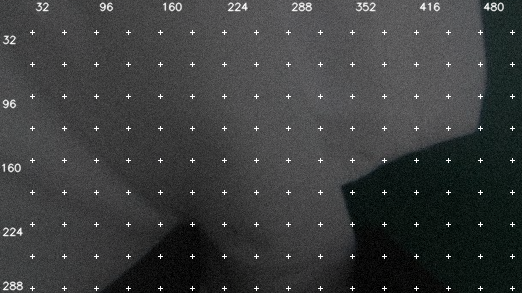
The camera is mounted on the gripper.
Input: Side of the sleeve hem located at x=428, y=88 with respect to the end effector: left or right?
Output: right
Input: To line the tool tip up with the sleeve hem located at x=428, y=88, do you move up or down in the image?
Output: up
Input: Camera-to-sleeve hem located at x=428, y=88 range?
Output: 103mm
